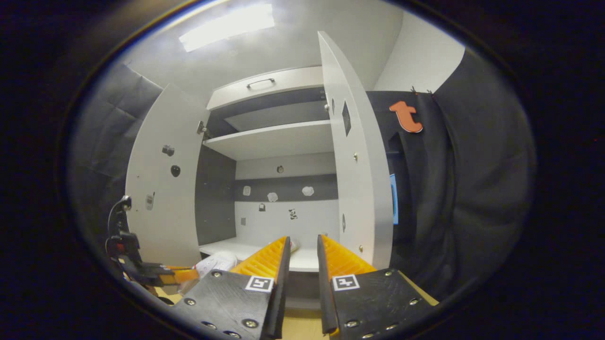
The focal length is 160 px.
point (215, 98) / point (429, 167) distance (centimetres): 112.4
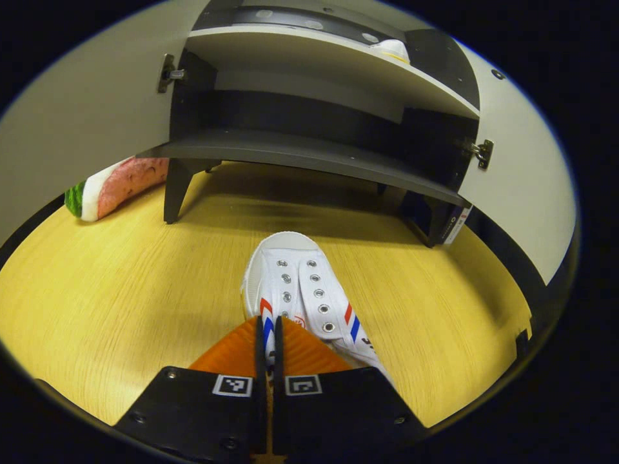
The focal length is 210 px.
point (282, 87) / point (422, 243) distance (centimetres): 46.6
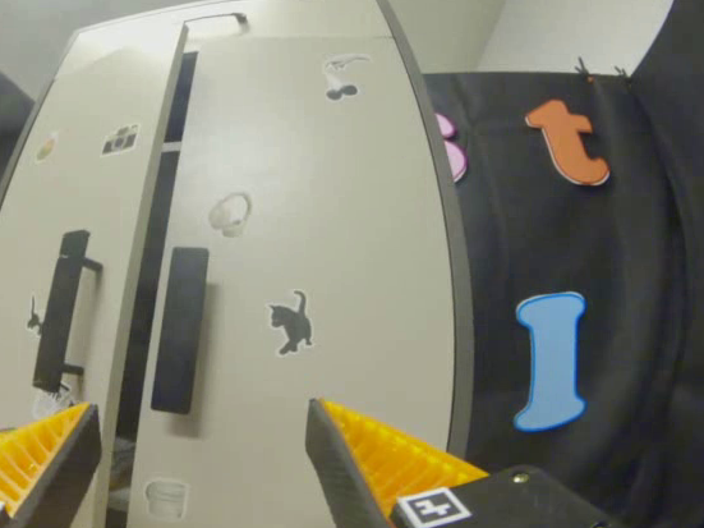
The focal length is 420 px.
point (428, 189) / point (481, 164) distance (centimetres): 60.7
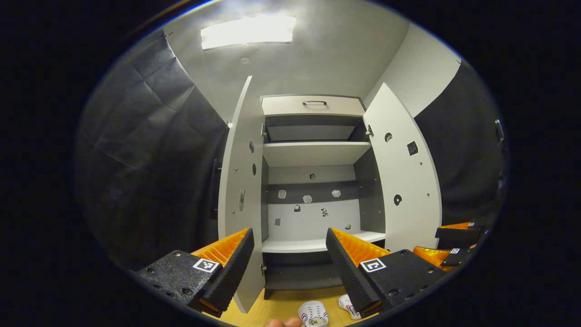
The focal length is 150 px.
point (347, 139) / point (324, 154) distance (centimetres): 27.0
